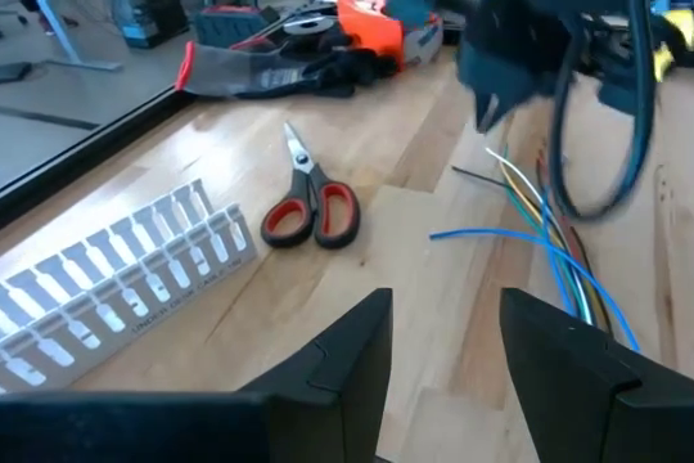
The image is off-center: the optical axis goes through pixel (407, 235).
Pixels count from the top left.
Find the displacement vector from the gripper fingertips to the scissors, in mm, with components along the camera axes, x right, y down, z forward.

(-96, -72, 251)

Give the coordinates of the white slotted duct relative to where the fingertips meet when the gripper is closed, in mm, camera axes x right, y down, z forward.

(-183, 17, 111)

